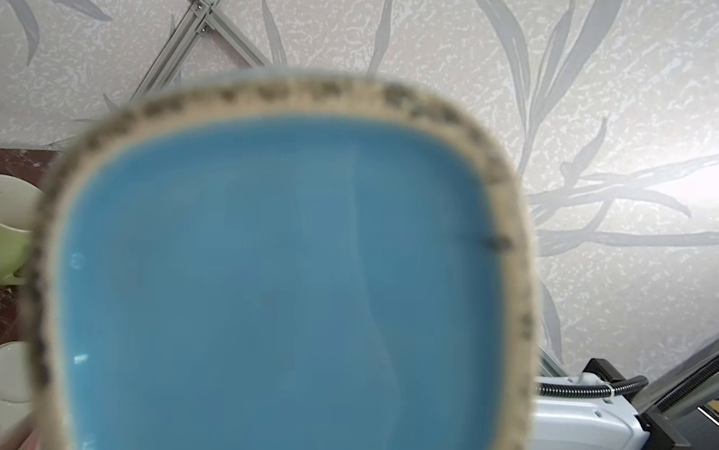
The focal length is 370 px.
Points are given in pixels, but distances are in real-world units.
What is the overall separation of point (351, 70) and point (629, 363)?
0.666 meters

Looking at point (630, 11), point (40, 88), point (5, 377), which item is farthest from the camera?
point (630, 11)

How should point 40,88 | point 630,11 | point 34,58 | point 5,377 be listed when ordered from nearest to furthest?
point 5,377 < point 34,58 < point 40,88 < point 630,11

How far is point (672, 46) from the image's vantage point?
63.7 cm

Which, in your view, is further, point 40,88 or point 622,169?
point 622,169

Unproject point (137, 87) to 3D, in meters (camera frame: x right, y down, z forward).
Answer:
(-0.469, -0.272, 0.704)

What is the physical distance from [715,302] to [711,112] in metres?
0.271

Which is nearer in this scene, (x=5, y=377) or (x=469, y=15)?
(x=5, y=377)

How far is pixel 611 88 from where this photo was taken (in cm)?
65.4

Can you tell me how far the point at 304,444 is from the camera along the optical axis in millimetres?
85

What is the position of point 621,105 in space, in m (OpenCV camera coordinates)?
(0.395, -0.173, 0.656)

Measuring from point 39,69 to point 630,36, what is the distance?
3.029ft

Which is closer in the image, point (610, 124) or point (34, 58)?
point (34, 58)

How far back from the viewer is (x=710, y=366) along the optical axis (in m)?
0.669

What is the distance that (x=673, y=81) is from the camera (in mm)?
643

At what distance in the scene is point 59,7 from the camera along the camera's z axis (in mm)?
473

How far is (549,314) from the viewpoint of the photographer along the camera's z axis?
2.329 ft

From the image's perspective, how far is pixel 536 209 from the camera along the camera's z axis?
27.21 inches

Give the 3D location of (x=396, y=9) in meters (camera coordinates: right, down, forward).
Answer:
(0.059, -0.356, 0.672)

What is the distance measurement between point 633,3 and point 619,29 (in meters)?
0.036

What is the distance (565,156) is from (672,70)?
0.170 m

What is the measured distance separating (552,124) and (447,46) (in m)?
0.210

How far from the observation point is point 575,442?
351 mm
